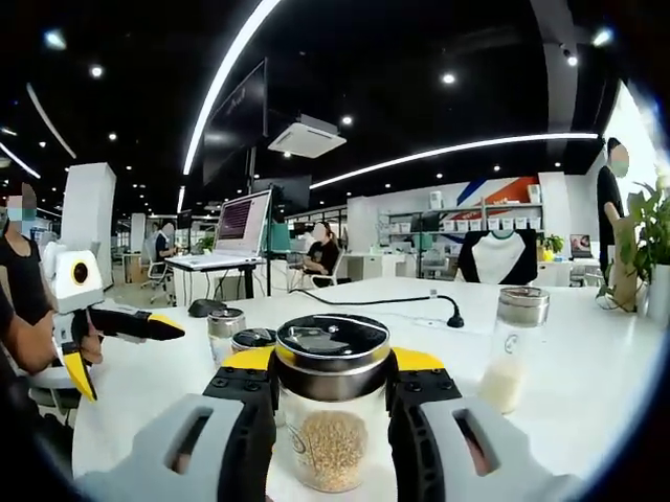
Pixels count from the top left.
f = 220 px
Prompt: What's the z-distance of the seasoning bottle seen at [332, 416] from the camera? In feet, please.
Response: About 0.3 feet.

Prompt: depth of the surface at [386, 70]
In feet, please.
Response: About 6.2 feet.

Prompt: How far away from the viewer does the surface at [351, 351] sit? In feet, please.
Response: About 0.3 feet.

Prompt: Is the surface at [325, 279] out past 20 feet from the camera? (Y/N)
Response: N.

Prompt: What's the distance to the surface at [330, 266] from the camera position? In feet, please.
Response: About 8.4 feet.

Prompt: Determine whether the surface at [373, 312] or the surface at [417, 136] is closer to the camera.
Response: The surface at [373, 312].

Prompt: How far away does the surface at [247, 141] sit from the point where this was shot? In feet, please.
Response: About 2.0 feet.

